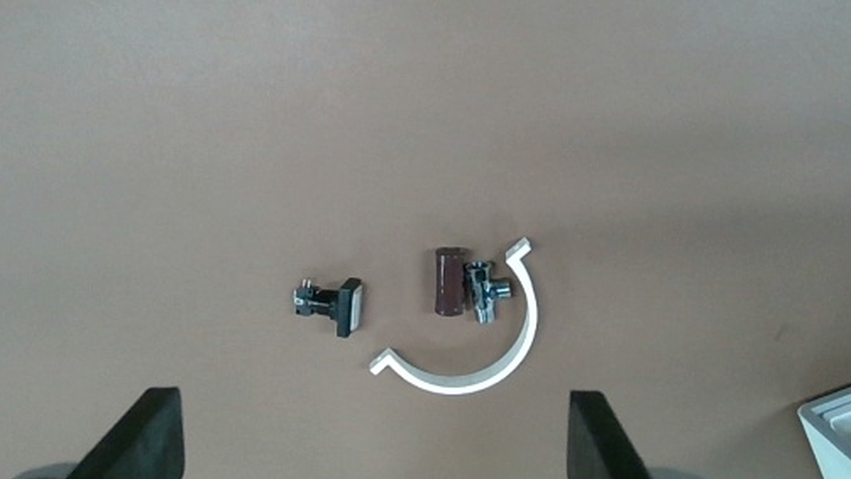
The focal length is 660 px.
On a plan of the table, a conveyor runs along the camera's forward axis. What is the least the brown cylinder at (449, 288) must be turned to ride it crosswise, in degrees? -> ~90 degrees
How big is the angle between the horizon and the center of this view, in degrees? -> ~75 degrees
